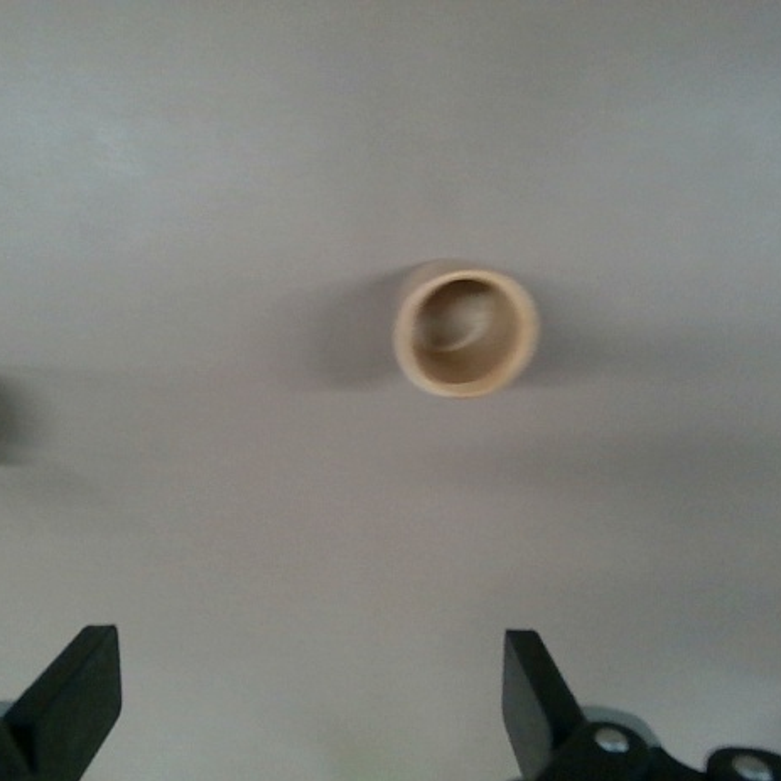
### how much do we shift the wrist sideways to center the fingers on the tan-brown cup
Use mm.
Approximately 98 millimetres to the right.

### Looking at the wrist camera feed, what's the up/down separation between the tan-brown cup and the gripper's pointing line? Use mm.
Moving 84 millimetres up aligns it.

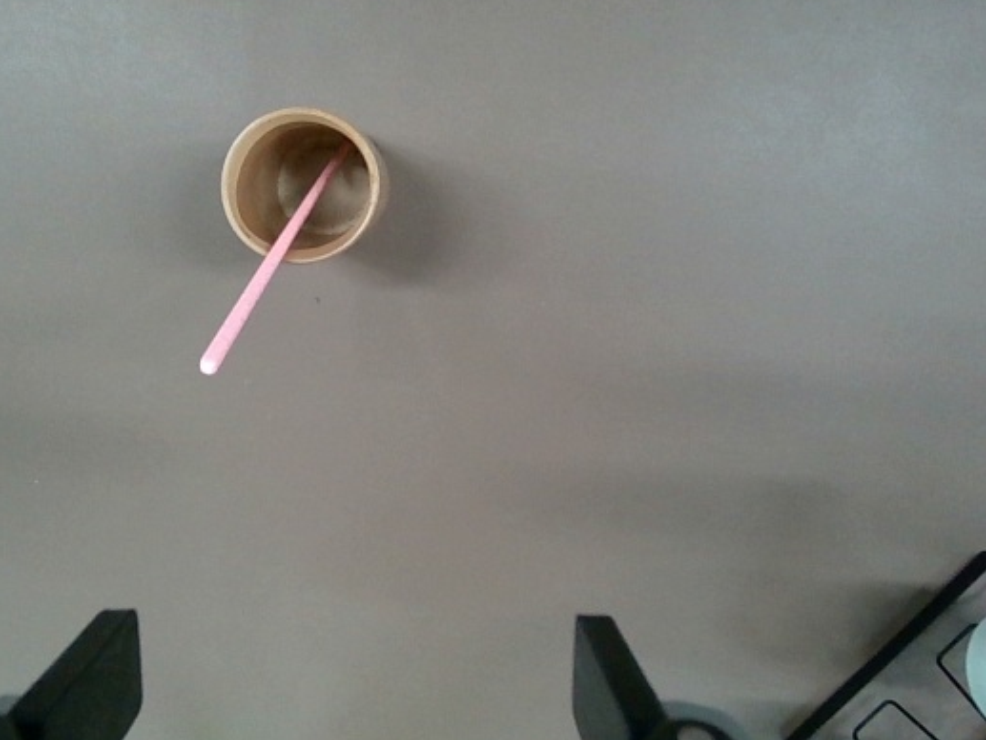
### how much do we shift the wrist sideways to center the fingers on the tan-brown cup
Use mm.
Approximately 68 millimetres to the left.

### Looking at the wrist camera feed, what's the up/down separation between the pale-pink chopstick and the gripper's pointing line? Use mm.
Moving 66 millimetres up aligns it.

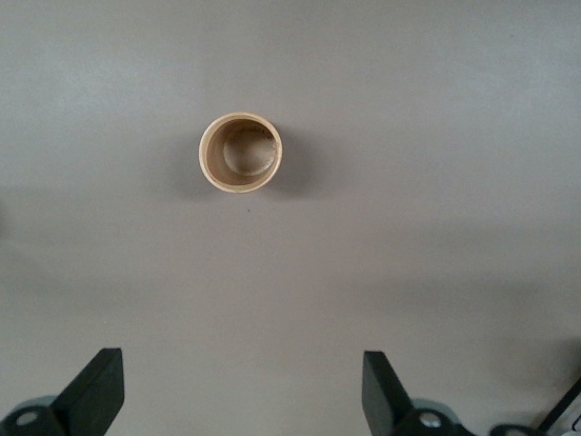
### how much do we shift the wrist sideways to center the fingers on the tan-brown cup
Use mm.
Approximately 28 millimetres to the left.

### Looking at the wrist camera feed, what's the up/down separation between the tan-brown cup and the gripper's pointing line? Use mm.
Moving 101 millimetres up aligns it.

